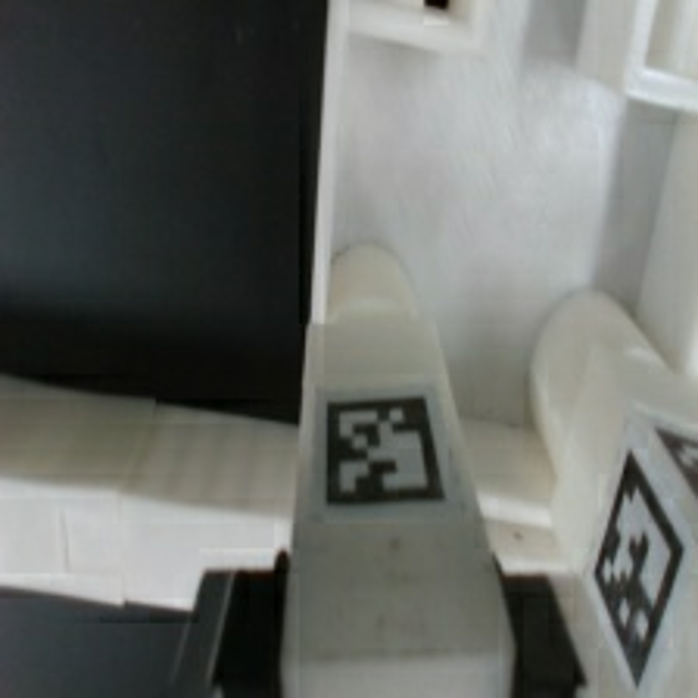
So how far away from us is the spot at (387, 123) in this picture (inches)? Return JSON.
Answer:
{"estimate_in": 5.5}
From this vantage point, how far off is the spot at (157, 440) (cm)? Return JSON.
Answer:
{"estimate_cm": 15.2}
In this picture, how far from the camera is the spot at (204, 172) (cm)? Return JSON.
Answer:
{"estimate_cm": 14.4}
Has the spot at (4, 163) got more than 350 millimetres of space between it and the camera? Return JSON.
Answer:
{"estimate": false}
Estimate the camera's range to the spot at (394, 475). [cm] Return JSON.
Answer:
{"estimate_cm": 7.7}
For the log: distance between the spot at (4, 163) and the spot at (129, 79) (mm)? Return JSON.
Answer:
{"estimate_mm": 41}
